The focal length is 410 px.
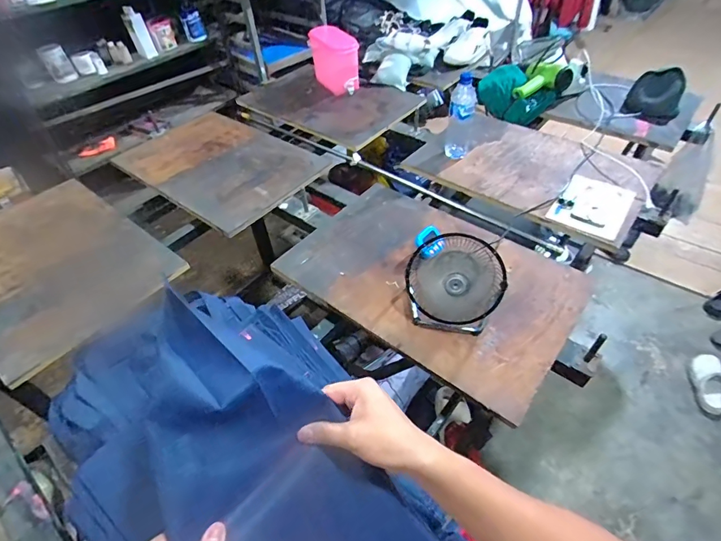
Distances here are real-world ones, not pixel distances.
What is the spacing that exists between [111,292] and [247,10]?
200.3 cm

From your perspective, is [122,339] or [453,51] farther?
[453,51]

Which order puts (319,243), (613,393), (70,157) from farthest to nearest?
(70,157) → (613,393) → (319,243)

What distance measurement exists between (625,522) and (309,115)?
174.5 centimetres

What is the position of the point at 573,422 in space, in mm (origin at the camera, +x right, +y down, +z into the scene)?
(823, 586, 1571)

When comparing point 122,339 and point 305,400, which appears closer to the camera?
point 305,400

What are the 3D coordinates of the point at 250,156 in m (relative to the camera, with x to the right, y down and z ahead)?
(-0.350, -0.361, 1.290)

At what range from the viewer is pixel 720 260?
7.020 ft

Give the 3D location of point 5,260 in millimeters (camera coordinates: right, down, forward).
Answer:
(-911, -27, 1046)

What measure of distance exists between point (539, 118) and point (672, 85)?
1.284 ft

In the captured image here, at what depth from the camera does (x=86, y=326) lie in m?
0.839

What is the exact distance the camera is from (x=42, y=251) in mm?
1052

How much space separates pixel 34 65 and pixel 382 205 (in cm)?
192.7

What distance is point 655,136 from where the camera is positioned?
1.290 meters

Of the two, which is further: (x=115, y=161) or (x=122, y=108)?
(x=122, y=108)

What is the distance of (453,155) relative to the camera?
119.3 cm

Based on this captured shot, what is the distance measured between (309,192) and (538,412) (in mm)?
1199

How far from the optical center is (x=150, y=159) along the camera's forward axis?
1328mm

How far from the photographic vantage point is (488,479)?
15.32 inches

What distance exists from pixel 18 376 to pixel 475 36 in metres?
1.831

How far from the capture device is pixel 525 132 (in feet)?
4.033

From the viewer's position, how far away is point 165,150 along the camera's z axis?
1.372m

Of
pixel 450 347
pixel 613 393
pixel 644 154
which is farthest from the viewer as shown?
pixel 613 393
